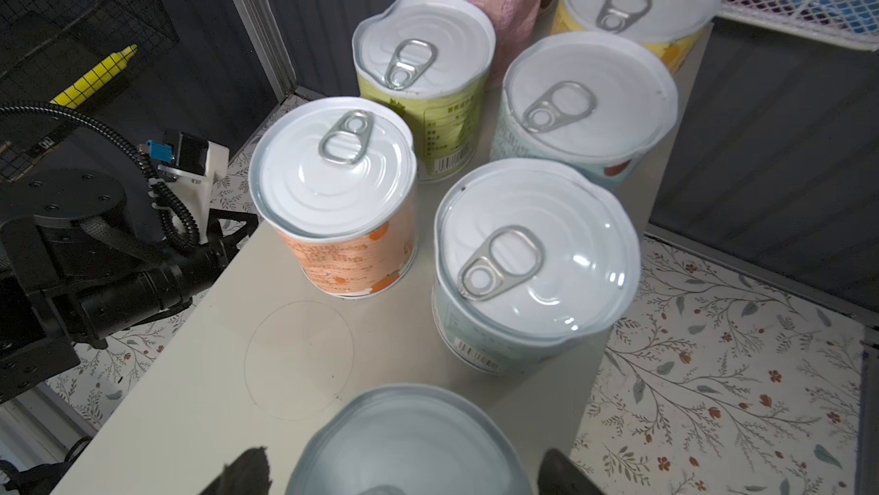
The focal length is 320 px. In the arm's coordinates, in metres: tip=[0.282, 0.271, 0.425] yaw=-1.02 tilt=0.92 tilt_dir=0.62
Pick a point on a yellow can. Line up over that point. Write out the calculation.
Yellow can: at (424, 47)
Spot straight below the gripper: (399, 467)
Gap right in the picture ~ 0.014 m
Gap up in the picture ~ 0.181 m
Picture right, in the arm's axes = (cos(yaw), sin(yaw)) = (cos(-1.02), sin(-1.02)) = (0.523, -0.852)
Picture up, in the arm's axes = (-sin(yaw), cos(yaw)) = (0.852, 0.523)
Move = gap right * picture right + gap up * picture up = 0.014 * (0.523, -0.852) + 0.181 * (0.852, 0.523) = (0.162, 0.083) m
Goal = tip + move = (0.282, 0.271) + (0.162, 0.083) = (0.444, 0.354) m
Distance to move = sqrt(0.162**2 + 0.083**2) = 0.182 m
Lined up already (within 0.02 m)? 0.182 >= 0.02, so no
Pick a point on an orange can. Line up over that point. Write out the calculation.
Orange can: at (334, 160)
Spot straight below the gripper: (399, 467)
Gap right in the picture ~ -0.028 m
Gap up in the picture ~ 0.112 m
Picture right, in the arm's axes = (cos(yaw), sin(yaw)) = (cos(-1.02), sin(-1.02)) = (0.523, -0.852)
Picture up, in the arm's axes = (-sin(yaw), cos(yaw)) = (0.852, 0.523)
Move = gap right * picture right + gap up * picture up = -0.028 * (0.523, -0.852) + 0.112 * (0.852, 0.523) = (0.081, 0.082) m
Goal = tip + move = (0.282, 0.271) + (0.081, 0.082) = (0.363, 0.353) m
Distance to move = sqrt(0.081**2 + 0.082**2) = 0.115 m
Lined up already (within 0.02 m)? 0.115 >= 0.02, so no
